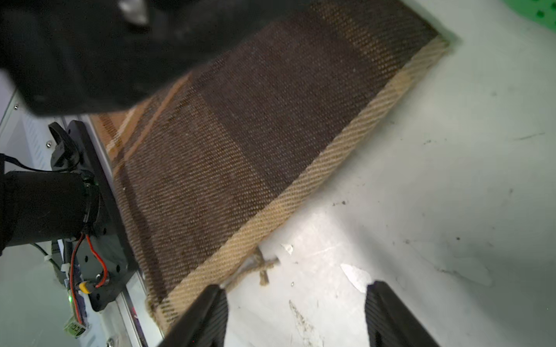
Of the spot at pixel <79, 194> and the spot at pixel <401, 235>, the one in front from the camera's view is the spot at pixel <401, 235>.
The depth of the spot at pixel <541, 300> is 10.7 cm.
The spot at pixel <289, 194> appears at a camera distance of 14.4 cm.
